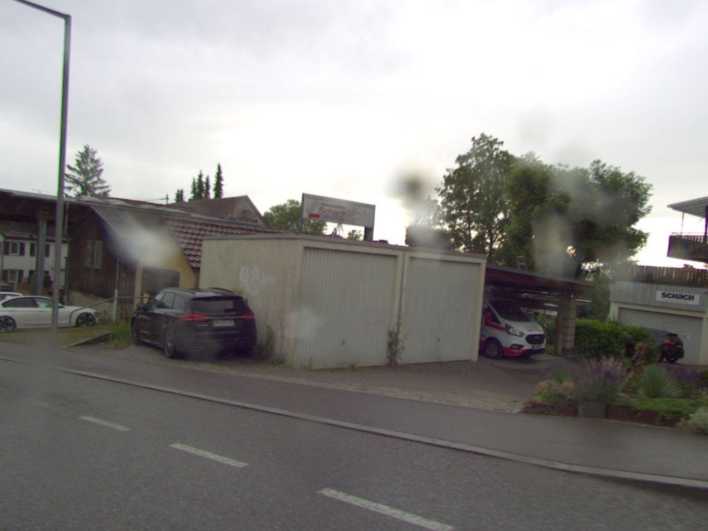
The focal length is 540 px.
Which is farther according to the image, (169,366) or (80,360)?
(80,360)

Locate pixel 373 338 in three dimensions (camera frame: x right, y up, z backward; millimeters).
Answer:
(480, -1712, -12760)

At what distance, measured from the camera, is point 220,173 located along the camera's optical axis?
2297 inches

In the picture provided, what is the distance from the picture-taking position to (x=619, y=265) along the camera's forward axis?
19.8 meters

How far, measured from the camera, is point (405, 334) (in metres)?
13.3

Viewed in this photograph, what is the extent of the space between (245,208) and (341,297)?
27945 mm

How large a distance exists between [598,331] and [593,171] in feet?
18.6

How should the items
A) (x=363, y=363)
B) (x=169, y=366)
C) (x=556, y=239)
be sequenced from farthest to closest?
(x=556, y=239) > (x=363, y=363) > (x=169, y=366)

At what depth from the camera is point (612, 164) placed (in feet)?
63.5

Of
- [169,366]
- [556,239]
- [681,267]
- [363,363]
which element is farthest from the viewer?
[681,267]

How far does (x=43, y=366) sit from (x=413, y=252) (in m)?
8.44

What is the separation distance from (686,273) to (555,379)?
16421 millimetres

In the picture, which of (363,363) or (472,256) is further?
(472,256)

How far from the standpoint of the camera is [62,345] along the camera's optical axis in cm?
1606

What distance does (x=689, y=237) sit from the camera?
87.6 feet

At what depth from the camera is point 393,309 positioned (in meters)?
13.0

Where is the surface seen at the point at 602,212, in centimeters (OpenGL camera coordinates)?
(858, 178, -1848)

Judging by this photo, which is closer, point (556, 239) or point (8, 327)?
point (556, 239)

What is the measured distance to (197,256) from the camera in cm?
1691

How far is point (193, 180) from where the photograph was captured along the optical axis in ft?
204

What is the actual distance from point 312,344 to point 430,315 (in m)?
3.56

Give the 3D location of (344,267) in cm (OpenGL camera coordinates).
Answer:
(-20, -6, -1219)

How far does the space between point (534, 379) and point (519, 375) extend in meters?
0.48
